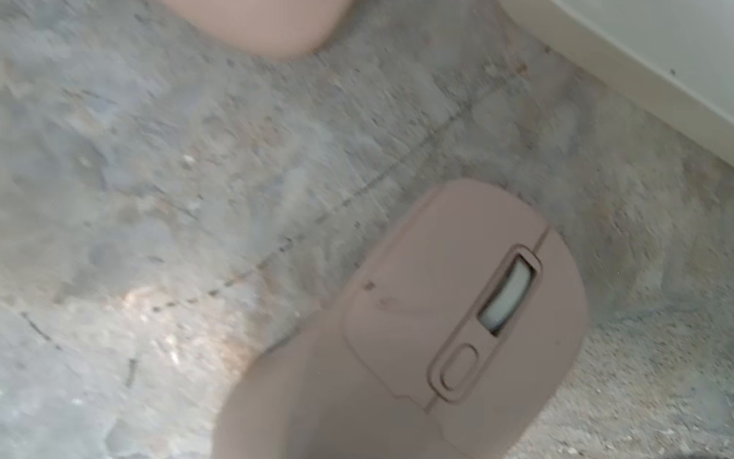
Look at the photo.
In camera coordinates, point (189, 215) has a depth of 0.141 metres.
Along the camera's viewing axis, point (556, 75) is 0.137 metres out.
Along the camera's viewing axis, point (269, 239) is 0.142 metres out.
